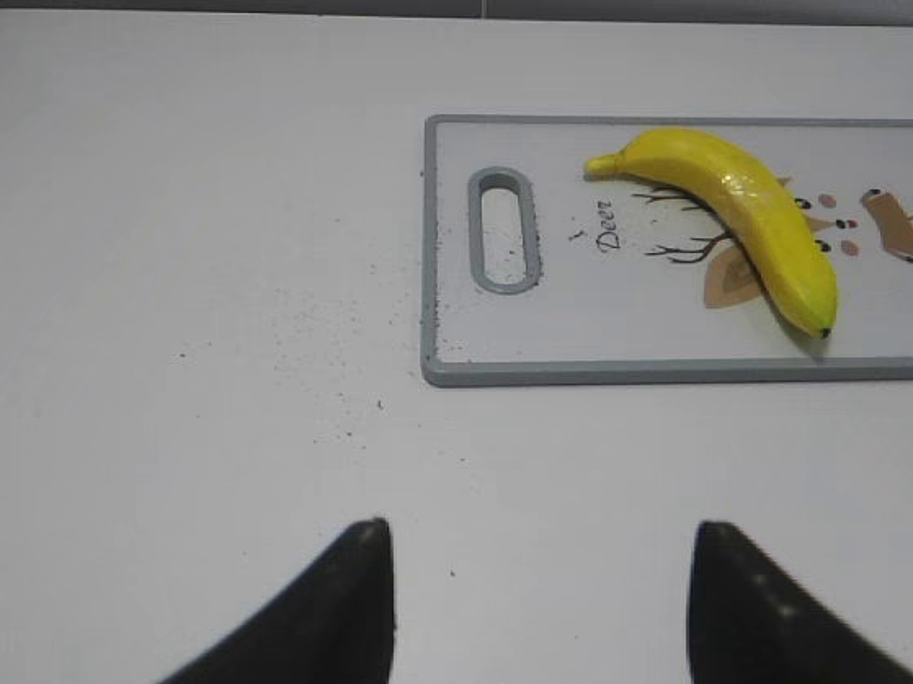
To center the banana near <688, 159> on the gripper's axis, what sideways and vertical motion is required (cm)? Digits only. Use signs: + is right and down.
(9.3, -2.1)

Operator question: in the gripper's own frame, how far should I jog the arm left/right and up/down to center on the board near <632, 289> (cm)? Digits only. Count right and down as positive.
(5.6, 4.4)

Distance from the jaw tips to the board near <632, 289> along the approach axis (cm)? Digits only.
34.1

